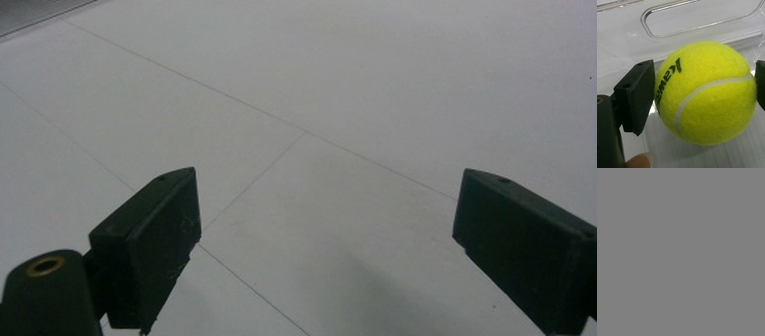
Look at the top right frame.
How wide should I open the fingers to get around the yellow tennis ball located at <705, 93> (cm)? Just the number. 5.5
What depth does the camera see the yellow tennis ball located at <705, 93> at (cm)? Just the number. 6.6
